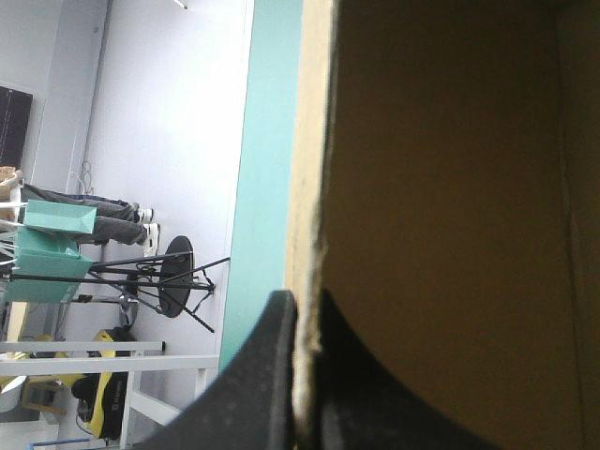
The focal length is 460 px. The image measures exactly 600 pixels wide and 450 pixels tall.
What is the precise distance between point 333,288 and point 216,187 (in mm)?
2641

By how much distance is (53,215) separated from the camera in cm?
274.2

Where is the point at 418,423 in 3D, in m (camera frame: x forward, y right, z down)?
(0.063, 0.017, 0.030)

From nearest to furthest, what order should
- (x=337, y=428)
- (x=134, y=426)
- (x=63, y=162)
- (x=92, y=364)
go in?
1. (x=337, y=428)
2. (x=92, y=364)
3. (x=134, y=426)
4. (x=63, y=162)

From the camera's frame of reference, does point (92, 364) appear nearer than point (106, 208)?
Yes

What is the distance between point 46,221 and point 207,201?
3.028 feet

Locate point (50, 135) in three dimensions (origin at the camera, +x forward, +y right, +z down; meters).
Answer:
(4.416, -2.320, -0.629)

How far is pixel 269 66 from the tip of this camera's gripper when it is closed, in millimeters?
529

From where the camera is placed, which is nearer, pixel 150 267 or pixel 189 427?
pixel 189 427

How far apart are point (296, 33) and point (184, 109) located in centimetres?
290.7

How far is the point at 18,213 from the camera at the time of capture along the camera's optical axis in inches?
111.52

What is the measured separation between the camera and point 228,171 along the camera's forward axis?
8.749 feet

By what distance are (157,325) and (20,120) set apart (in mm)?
2485

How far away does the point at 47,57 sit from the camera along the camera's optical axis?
14.402 ft

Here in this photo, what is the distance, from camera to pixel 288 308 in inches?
4.08

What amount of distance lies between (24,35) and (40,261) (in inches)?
107.75

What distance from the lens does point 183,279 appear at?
9.157 feet

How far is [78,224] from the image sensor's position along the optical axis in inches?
109.51

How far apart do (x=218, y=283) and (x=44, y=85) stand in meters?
3.081

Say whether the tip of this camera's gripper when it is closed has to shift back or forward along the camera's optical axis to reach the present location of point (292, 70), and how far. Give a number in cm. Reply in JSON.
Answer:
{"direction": "forward", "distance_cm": 43.4}

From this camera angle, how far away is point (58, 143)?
4.453 meters

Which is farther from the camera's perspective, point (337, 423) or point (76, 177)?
point (76, 177)

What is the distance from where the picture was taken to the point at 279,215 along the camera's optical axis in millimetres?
520

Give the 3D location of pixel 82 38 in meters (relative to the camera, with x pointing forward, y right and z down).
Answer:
(4.623, -2.104, -1.613)

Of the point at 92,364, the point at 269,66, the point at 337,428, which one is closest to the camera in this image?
the point at 337,428

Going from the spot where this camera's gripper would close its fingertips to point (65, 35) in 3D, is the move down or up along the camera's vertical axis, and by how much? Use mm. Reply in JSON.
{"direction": "up", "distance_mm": 1644}

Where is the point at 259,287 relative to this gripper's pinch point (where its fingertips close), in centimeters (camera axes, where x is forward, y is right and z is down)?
(41.0, -4.4, 6.6)
